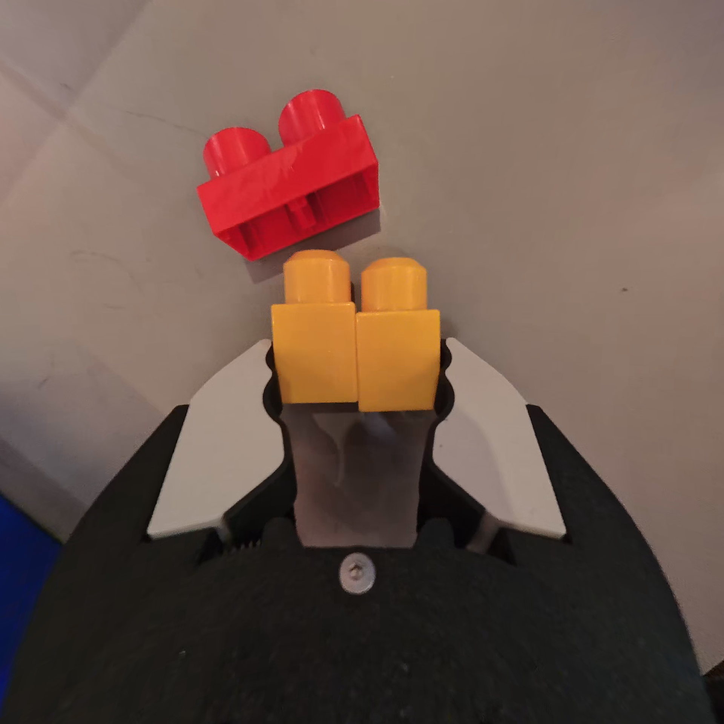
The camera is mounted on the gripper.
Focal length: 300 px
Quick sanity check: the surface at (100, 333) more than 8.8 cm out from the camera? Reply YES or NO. YES
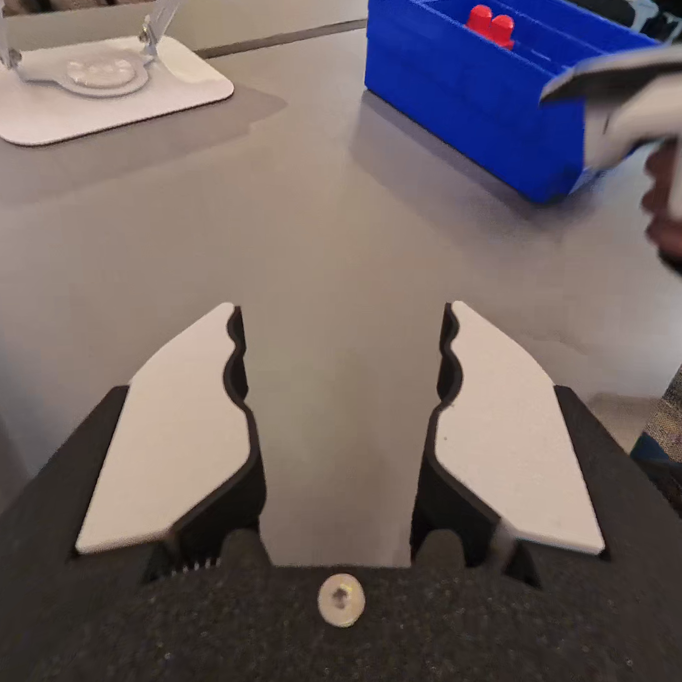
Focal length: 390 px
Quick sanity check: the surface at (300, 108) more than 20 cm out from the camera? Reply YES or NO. YES
